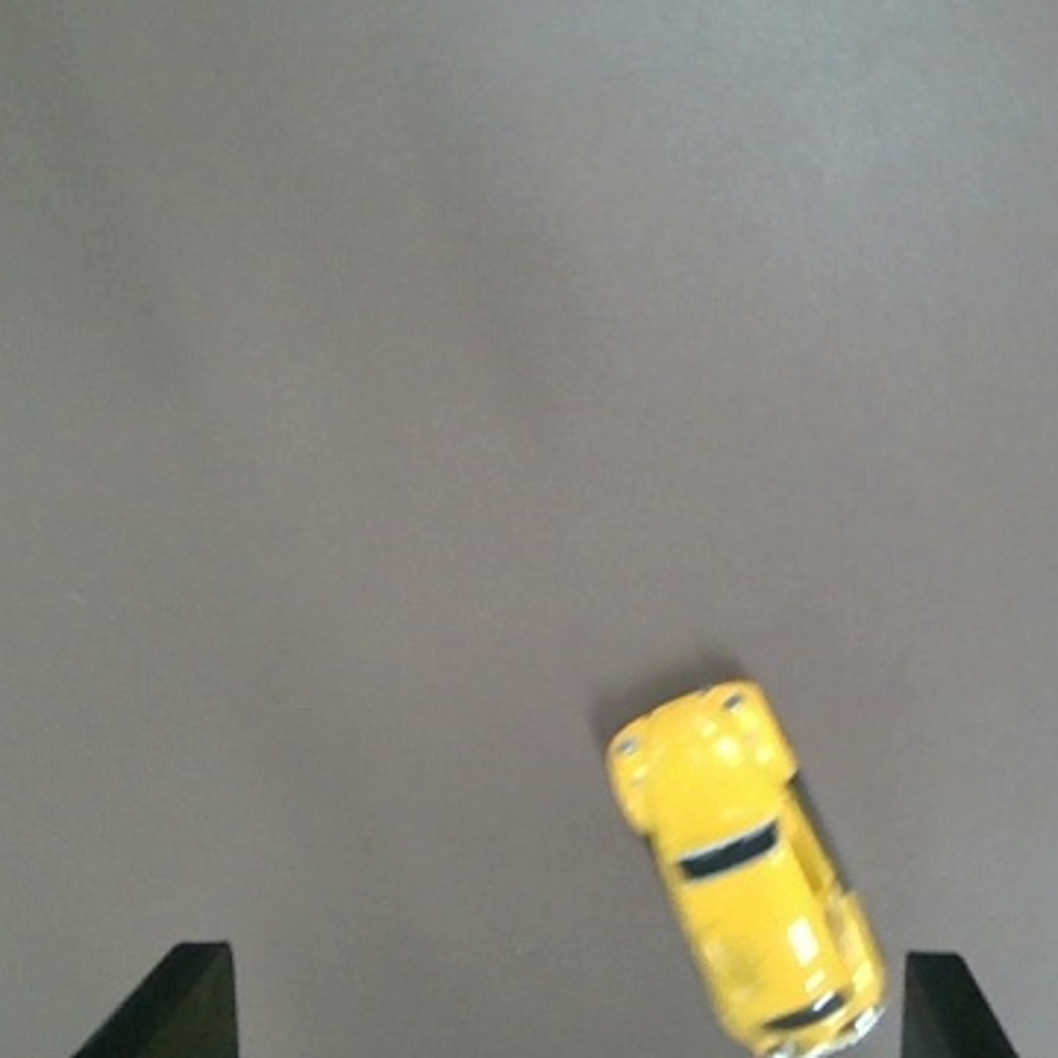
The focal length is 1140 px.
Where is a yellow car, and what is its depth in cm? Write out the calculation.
Pixel: (700, 768)
Opposite edges: (670, 702), (832, 1051)
Apparent size = sqrt((832 - 670)^2 + (1051 - 702)^2) = 385 px
Real size ≈ 10.4 cm
Depth = focal length * real size / apparent size = 1140 * 10.4 / 385 = 30.8 cm
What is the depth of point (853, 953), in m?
0.31
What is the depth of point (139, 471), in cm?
32.2
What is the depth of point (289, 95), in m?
0.31
